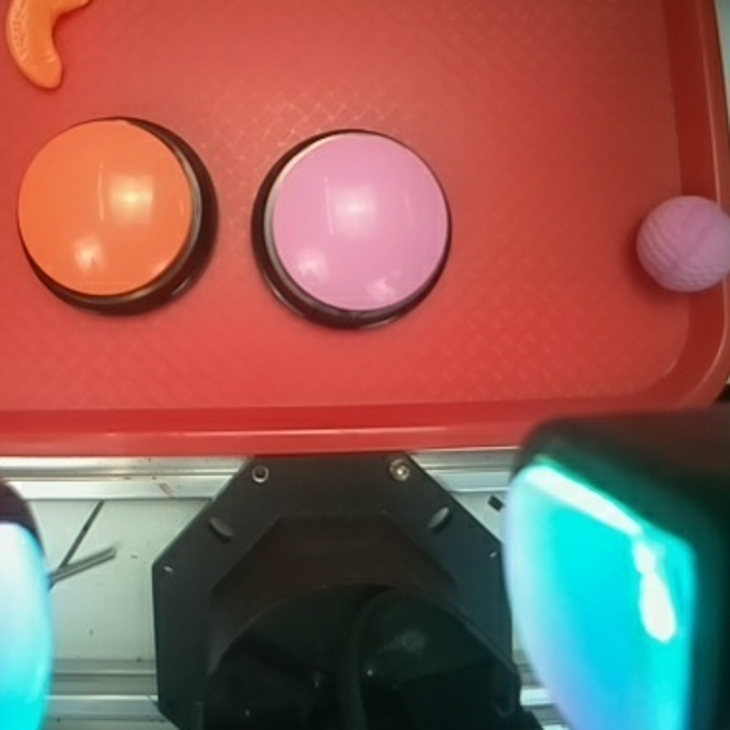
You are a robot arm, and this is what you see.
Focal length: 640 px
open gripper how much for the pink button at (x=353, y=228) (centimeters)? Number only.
8.2
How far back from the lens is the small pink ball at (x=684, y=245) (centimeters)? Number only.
26.2
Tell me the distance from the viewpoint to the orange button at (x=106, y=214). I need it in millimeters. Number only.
258
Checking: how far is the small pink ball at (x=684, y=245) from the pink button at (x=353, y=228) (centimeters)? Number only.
14.2
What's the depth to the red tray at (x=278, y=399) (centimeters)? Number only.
29.1
